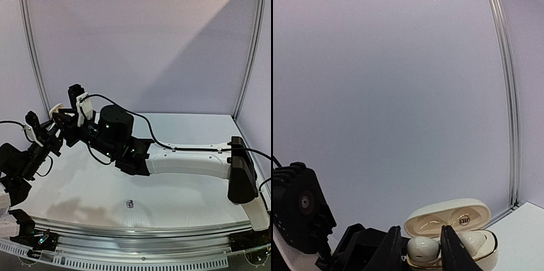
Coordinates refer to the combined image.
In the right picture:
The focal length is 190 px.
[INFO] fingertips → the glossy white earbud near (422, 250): 1 cm
